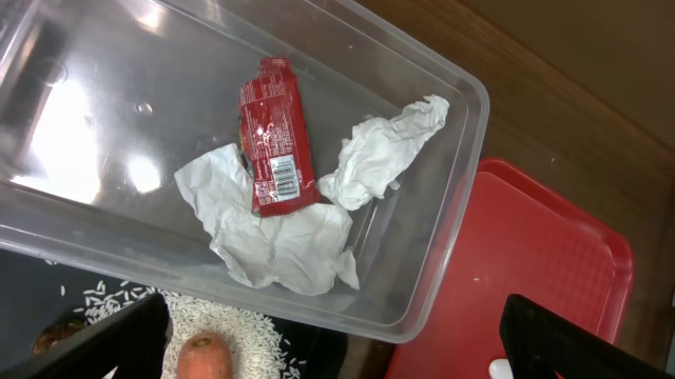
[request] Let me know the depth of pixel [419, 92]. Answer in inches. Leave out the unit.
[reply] 10.5
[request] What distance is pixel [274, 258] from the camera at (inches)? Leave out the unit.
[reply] 9.8
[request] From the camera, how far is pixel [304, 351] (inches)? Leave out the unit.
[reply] 11.6
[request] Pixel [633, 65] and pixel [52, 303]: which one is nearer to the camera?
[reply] pixel [52, 303]
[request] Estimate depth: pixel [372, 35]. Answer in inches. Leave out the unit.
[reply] 8.6
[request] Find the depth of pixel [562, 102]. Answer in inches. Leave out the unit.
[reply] 16.3
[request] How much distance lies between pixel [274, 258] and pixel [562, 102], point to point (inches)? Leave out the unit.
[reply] 15.5
